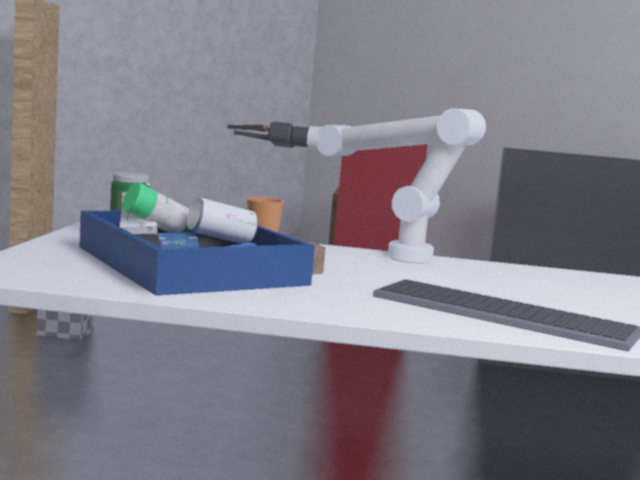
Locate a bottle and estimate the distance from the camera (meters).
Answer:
[156, 208], 1.551 meters

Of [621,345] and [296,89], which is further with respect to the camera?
[296,89]

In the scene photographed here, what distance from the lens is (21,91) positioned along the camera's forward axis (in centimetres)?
343.3

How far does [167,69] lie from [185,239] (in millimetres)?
3316

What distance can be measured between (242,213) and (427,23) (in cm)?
317.2

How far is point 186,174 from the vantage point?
4.85 m

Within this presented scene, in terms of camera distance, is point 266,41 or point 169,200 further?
point 266,41

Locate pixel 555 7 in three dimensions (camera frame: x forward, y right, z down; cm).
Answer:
(379.8, 108.6, -107.3)

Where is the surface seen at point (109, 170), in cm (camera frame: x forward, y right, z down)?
(455.7, -116.5, -38.5)

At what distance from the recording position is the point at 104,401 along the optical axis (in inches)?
106.68

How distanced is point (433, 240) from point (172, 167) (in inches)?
61.67

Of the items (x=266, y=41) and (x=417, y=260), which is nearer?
(x=417, y=260)

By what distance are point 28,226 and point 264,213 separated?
2121 millimetres

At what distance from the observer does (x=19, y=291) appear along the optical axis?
4.262ft

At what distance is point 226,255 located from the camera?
1385 millimetres

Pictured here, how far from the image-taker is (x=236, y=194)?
5089mm

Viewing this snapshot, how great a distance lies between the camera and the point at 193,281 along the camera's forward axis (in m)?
1.36

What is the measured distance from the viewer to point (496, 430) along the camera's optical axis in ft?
9.04
